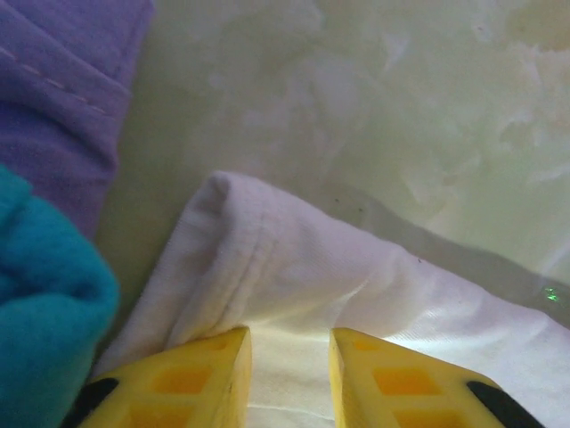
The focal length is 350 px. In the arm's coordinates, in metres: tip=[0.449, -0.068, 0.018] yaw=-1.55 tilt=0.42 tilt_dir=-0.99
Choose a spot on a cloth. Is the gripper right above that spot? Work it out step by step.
Cloth: pixel (254, 258)
Going straight down, the gripper lands at: (289, 323)
Gap right in the picture ≈ -0.011 m
Gap up in the picture ≈ 0.024 m
Picture right, in the arm's axes = (cos(yaw), sin(yaw)) = (cos(-1.55), sin(-1.55)) = (0.021, -1.000)
Picture up, in the arm's axes = (-sin(yaw), cos(yaw)) = (1.000, 0.021)
Move = gap right · picture right + gap up · picture up = -0.011 · (0.021, -1.000) + 0.024 · (1.000, 0.021) = (0.024, 0.012) m
Target = tip + move = (0.449, -0.068) + (0.024, 0.012) = (0.473, -0.056) m
Length of the move = √(0.024² + 0.012²) = 0.027 m
Lined up (within 0.02 m)? 0.027 ≥ 0.02, so no
